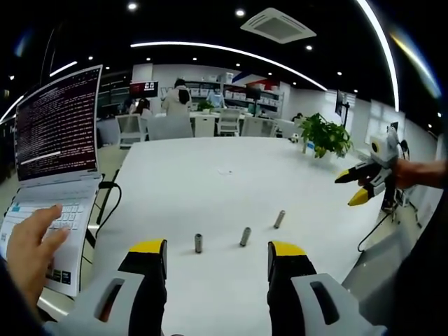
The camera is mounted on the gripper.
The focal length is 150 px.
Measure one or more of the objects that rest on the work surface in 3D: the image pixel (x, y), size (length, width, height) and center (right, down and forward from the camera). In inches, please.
1. metal cylinder: [198, 238], [0.6, 0.4, 2.1], [-2.0, 6.2, 10.6] in

